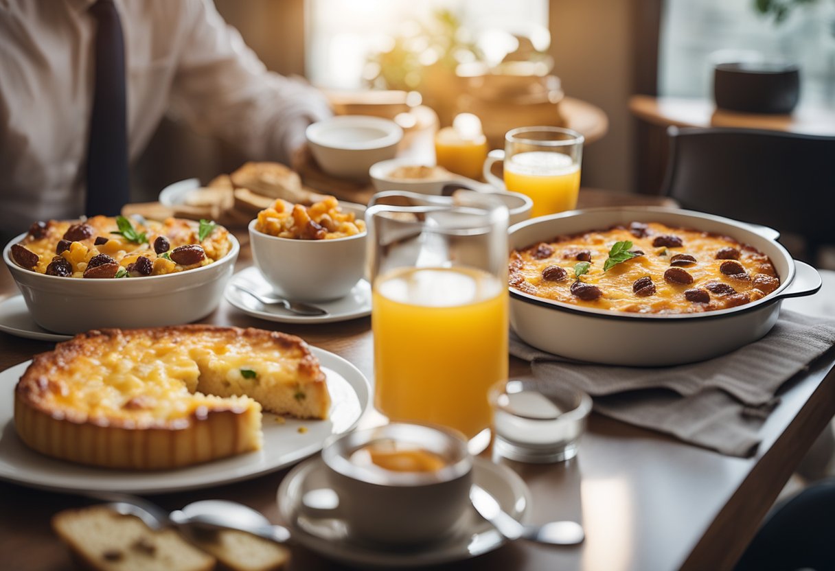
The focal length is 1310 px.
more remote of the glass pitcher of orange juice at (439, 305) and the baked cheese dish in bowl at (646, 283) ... baked cheese dish in bowl
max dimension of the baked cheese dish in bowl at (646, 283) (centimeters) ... 26
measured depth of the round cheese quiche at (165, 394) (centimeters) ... 92
